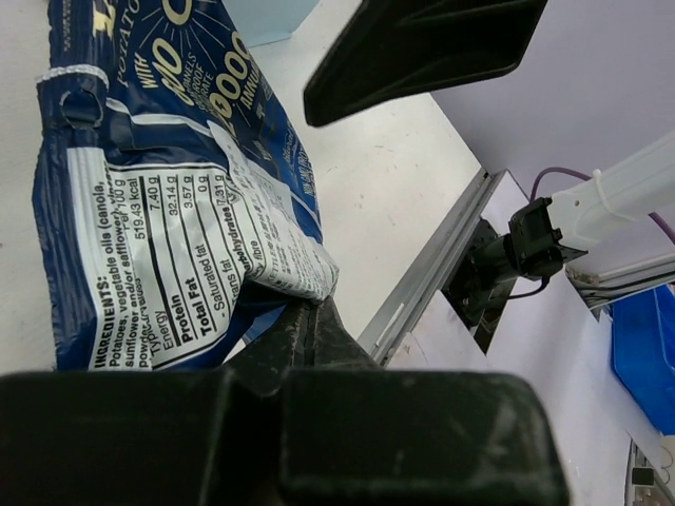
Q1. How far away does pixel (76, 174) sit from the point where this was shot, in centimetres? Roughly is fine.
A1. 9 cm

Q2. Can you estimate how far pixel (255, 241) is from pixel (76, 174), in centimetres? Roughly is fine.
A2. 4 cm

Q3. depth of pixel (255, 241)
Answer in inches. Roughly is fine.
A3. 4 in

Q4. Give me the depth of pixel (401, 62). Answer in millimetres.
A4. 127 mm

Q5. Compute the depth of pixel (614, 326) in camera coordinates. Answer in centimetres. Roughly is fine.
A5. 85 cm

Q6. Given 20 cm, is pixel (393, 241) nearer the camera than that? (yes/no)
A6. No

